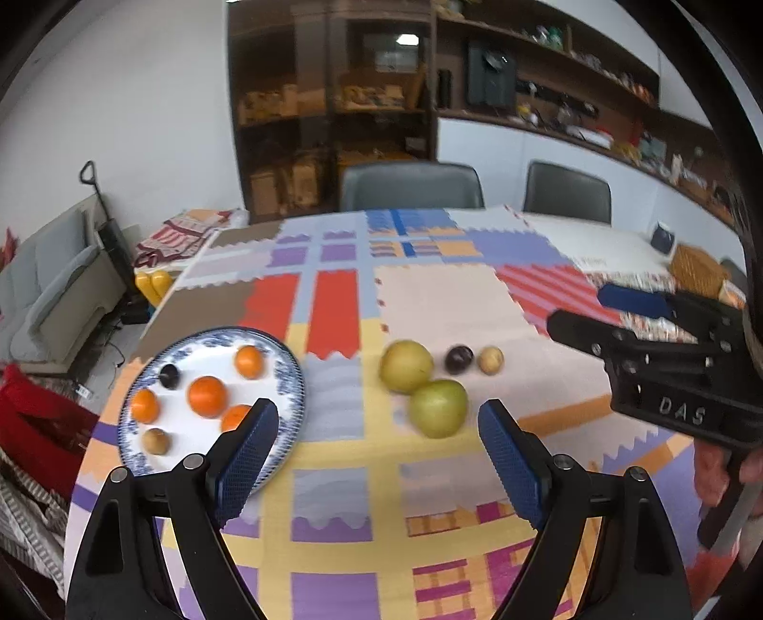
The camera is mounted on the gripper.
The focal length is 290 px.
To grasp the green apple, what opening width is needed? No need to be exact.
49 millimeters
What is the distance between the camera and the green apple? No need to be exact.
210 millimeters
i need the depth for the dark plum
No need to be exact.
251 millimeters
